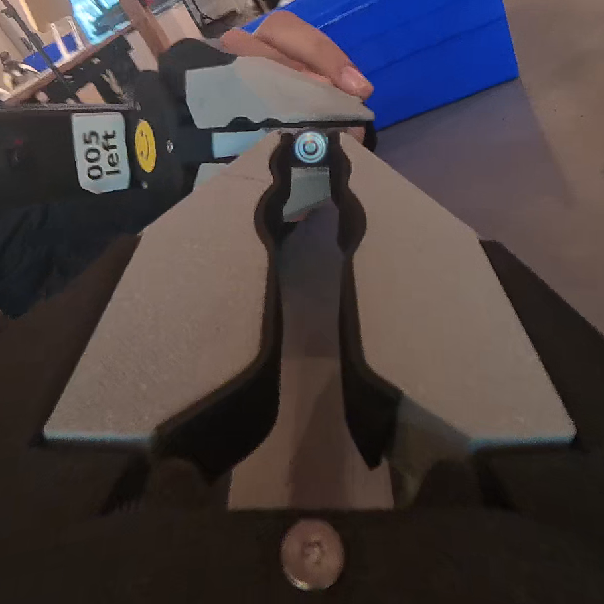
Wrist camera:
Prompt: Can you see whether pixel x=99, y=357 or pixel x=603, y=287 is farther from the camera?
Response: pixel x=603, y=287

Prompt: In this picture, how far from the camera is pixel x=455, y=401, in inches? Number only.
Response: 2.8

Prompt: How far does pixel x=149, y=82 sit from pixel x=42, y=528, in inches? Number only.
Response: 8.7

